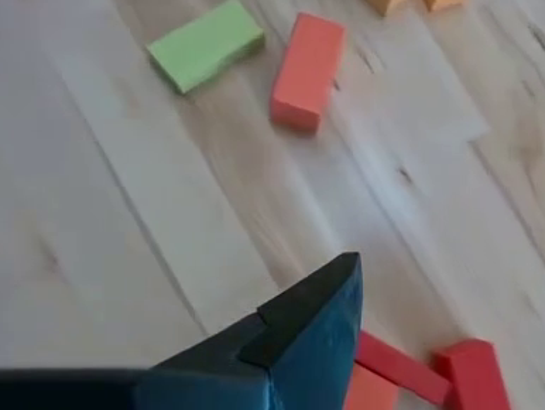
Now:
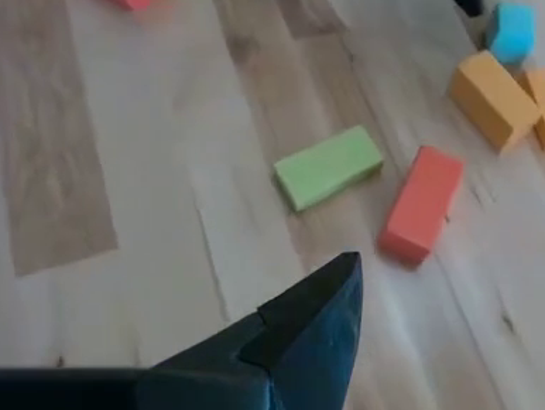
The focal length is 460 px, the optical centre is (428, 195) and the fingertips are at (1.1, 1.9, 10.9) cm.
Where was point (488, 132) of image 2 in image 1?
out of view
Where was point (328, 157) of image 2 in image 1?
[204, 35]
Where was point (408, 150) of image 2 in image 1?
[289, 20]
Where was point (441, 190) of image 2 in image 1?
[324, 56]
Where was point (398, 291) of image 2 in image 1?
[299, 161]
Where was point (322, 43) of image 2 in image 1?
out of view
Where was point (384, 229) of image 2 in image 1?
[272, 101]
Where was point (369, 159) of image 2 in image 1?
[248, 32]
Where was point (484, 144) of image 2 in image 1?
[368, 8]
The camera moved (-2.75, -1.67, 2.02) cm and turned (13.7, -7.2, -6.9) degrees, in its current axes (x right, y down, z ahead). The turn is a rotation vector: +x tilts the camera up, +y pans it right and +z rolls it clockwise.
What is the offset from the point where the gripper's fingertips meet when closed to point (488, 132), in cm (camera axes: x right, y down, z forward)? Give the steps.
Match in image 1: out of view, so can't triangulate
Estimated depth ≈ 31.9 cm
Right of the camera = (x - centre x) × depth / focal length = (488 - 428) × 31.9 / 460 = 4.2 cm
Down from the camera = (y - centre y) × depth / focal length = (132 - 195) × 31.9 / 460 = -4.4 cm
From the fingertips = (right, down, depth) - fingertips = (4.2, -4.4, 31.9) - (1.1, 1.9, 10.9) = (3.1, -6.3, 21.0) cm
Between the fingers? no
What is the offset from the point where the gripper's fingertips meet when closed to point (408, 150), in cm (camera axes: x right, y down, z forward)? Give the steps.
Match in image 1: (289, 20)
Lens distortion: small
With the camera's turn undone = (289, 20) rotated by (-13.7, 7.2, 6.9) degrees = (370, 130)
Shift in x = 370 - 408 = -38 px
Pixels from centre = 370 - 428 = -58 px
Depth = (focal length × move right - pixels from centre × move ahead) / shift = (460 × (-2.75) - (-58) × 2.02) / (-38) = (-1265 - (-117.16)) / (-38) = -1147.84 / (-38) = 30.2 cm
Right of the camera = (x - centre x) × depth / focal length = (408 - 428) × 30.2 / 460 = -1.3 cm
Down from the camera = (y - centre y) × depth / focal length = (150 - 195) × 30.2 / 460 = -3.0 cm
From the fingertips = (right, down, depth) - fingertips = (-1.3, -3.0, 30.2) - (1.1, 1.9, 10.9) = (-2.4, -4.9, 19.3) cm
Between the fingers? no
